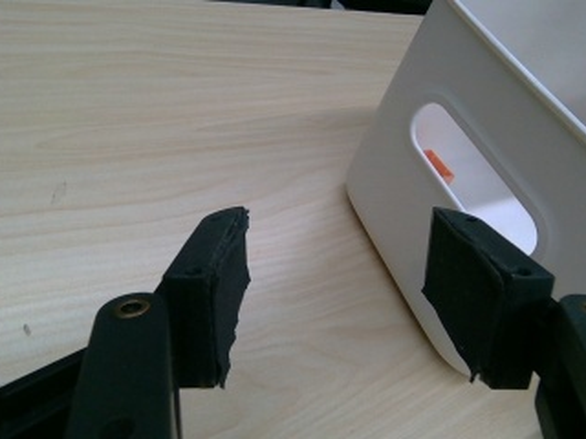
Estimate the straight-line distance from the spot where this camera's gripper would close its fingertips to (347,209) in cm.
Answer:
17.0

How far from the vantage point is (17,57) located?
0.282 meters

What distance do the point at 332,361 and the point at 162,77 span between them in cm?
24.3

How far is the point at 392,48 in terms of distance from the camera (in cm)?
43.8

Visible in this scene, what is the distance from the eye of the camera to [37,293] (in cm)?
19.7

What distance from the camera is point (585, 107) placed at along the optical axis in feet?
1.108

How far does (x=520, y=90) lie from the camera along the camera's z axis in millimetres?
144

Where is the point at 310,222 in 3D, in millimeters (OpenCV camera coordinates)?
(12, 2, 266)

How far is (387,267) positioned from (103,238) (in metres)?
0.173

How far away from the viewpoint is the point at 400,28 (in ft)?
1.556

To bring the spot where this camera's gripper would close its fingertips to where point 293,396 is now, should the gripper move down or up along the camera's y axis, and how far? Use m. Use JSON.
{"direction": "down", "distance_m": 0.082}

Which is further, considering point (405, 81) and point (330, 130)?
point (330, 130)

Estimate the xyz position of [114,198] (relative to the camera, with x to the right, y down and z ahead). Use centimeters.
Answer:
(-10.6, -1.2, 23.8)

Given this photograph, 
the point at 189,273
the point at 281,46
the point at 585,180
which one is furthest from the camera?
the point at 281,46

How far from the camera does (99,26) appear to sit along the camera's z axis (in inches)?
12.79

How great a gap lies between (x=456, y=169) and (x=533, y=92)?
0.658 feet

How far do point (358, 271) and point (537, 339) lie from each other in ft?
0.600

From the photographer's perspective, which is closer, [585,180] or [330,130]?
[585,180]

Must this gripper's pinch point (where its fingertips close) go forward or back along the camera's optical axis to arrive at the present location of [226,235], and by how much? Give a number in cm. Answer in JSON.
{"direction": "back", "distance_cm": 4.0}

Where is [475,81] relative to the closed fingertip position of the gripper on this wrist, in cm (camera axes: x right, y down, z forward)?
(6.3, -6.5, 4.8)

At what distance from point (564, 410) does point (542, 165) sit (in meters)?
0.105

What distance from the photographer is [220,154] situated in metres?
0.280

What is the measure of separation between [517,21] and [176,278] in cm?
27.4

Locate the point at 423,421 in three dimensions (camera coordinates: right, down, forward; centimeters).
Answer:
(7.0, 10.8, 20.9)

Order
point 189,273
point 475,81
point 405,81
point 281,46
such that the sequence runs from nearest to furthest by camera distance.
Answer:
point 189,273 → point 475,81 → point 405,81 → point 281,46

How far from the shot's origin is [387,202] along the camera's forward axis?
0.233 meters
